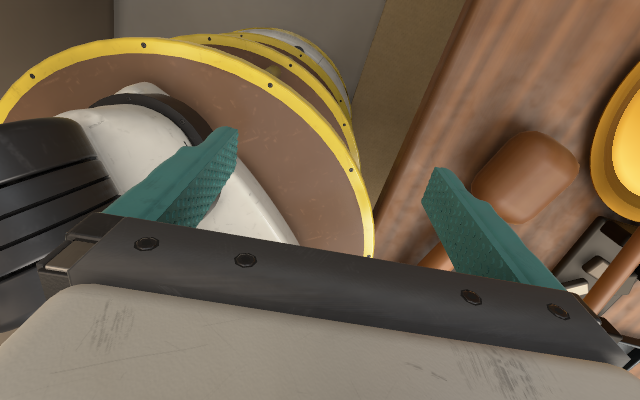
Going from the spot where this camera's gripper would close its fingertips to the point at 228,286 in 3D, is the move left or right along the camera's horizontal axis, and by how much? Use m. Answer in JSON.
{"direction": "left", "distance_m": 0.025}

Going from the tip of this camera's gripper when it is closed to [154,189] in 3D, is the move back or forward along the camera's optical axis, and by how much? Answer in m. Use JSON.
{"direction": "back", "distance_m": 0.079}

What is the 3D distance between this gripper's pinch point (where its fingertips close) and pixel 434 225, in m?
0.063

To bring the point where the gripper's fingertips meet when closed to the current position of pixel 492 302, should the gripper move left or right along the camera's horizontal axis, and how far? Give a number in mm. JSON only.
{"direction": "right", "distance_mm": 30}

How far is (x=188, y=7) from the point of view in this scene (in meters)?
1.123

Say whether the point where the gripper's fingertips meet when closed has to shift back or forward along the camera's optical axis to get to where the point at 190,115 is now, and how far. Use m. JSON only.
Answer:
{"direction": "forward", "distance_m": 0.169}

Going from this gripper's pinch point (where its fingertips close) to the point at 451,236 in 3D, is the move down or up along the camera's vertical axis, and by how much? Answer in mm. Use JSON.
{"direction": "down", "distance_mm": 35}

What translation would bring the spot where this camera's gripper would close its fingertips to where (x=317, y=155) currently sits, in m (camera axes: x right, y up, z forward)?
(-0.011, 0.039, 0.233)

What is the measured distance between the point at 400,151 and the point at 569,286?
1.385ft

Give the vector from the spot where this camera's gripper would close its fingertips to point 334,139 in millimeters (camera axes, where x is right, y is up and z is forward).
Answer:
(10, 58, 224)

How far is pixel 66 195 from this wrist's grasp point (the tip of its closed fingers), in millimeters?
176

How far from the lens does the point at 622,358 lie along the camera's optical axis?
0.065 m

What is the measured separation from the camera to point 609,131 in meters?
0.496

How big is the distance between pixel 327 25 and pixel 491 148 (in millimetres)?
847

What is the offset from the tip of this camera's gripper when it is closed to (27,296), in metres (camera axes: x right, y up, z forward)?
(-0.186, -0.077, 0.012)

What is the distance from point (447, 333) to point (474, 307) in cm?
1.1

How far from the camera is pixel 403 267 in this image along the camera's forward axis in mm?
77

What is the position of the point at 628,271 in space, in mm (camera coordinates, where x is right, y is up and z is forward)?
(489, -113, 512)

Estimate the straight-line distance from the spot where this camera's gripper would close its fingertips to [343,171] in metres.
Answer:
0.245

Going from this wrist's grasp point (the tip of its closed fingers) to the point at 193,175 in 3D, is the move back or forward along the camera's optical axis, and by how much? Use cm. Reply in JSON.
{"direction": "back", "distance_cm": 6.4}
